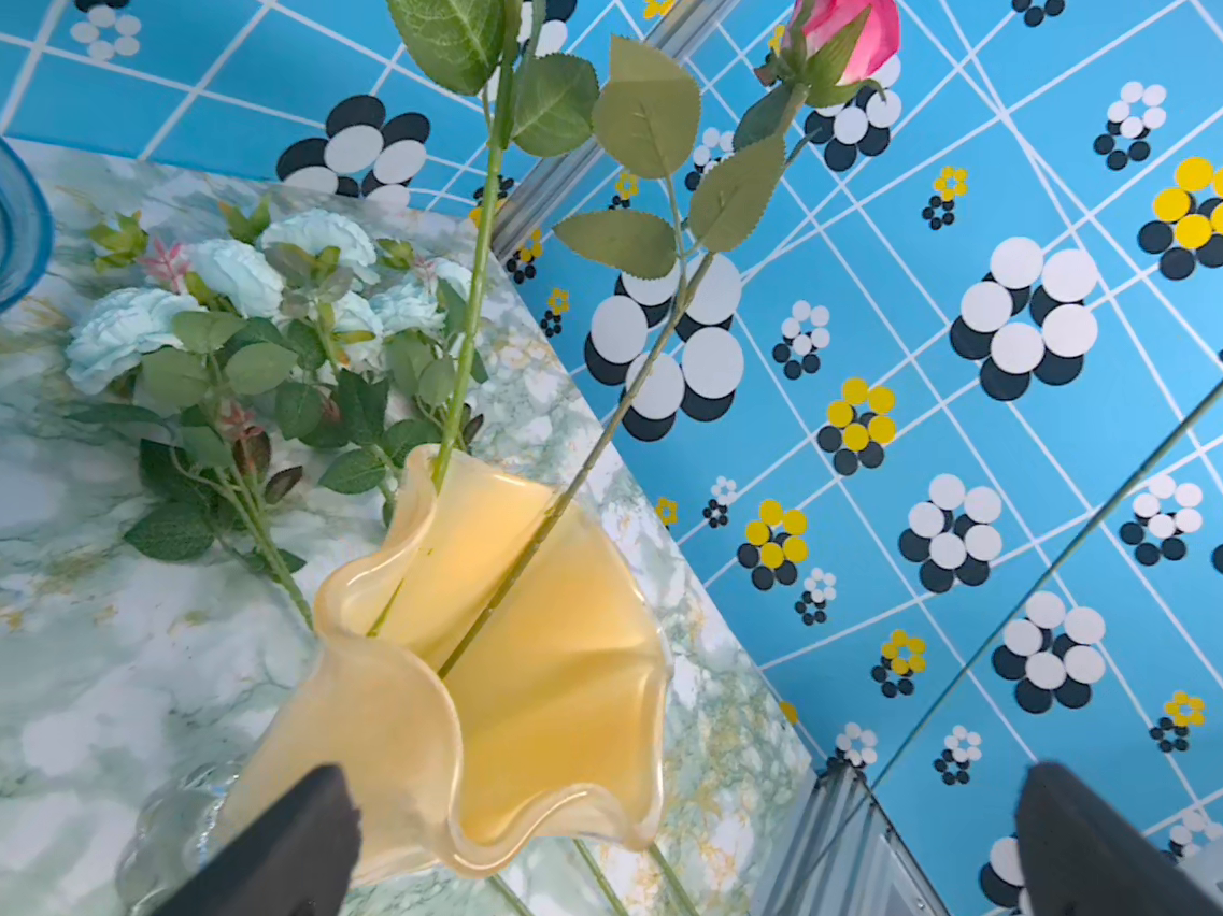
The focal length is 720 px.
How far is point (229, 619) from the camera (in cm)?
40.9
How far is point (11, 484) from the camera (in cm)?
36.7
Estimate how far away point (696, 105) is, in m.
0.281
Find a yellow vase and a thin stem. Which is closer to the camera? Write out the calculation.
Yellow vase: pixel (506, 752), depth: about 30.0 cm
Thin stem: pixel (513, 900), depth: about 43.3 cm
Compare the depths: 30.0 < 43.3
Answer: yellow vase
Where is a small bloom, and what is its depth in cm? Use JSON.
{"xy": [126, 327], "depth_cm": 40.9}
